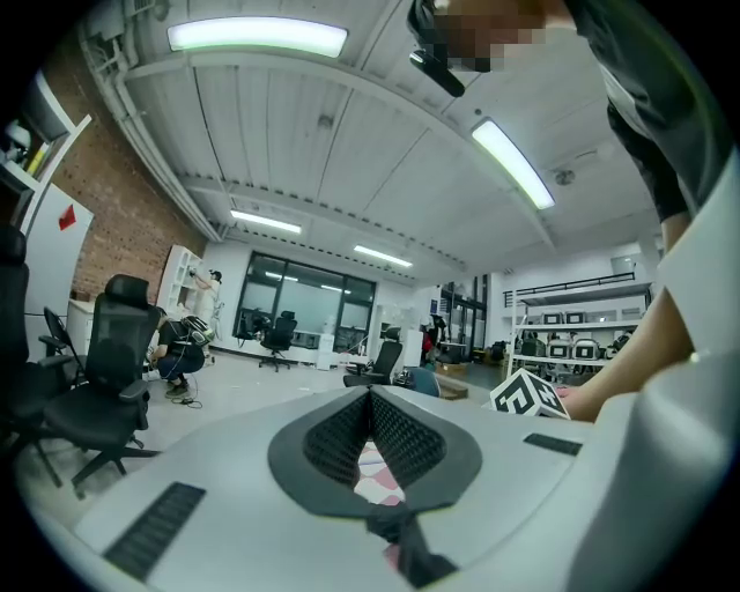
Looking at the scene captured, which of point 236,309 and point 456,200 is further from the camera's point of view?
point 236,309

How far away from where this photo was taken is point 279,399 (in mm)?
2102

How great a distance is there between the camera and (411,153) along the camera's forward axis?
150.3 cm

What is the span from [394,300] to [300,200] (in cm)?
372.6

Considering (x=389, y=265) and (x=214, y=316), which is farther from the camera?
(x=389, y=265)

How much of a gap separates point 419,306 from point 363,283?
6.430 feet

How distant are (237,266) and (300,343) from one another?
2512 mm

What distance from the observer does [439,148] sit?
1.371 meters

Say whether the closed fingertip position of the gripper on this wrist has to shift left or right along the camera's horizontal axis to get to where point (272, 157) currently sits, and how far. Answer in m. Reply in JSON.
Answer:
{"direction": "left", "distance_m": 1.205}

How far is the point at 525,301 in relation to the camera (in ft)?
7.312

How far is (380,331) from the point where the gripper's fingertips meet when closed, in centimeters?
457.3

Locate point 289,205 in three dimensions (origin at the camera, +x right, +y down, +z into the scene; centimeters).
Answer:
(-121.7, -142.6, 238.4)

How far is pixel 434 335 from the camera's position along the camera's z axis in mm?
5239

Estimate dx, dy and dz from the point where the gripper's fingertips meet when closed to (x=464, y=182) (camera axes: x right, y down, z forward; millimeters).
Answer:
(1132, -1427, 1593)

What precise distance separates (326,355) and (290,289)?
193.4cm

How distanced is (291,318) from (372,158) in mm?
3436

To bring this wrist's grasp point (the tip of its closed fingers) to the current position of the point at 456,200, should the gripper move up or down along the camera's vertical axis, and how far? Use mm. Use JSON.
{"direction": "up", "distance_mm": 1360}

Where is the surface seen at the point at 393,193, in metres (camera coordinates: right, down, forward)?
(0.344, -1.411, 2.157)

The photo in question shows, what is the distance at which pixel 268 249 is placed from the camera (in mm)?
4052

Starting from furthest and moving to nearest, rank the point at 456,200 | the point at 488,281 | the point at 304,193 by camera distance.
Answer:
the point at 488,281, the point at 304,193, the point at 456,200

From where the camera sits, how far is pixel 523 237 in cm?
231.9

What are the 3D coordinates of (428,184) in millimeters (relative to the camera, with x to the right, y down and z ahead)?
(742, -1399, 1877)

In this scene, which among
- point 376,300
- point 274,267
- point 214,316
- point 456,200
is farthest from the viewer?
point 376,300

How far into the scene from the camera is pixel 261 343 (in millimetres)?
3199

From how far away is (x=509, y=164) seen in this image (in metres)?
0.998

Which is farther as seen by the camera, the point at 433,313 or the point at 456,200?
the point at 433,313

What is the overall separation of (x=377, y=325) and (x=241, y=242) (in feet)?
13.850
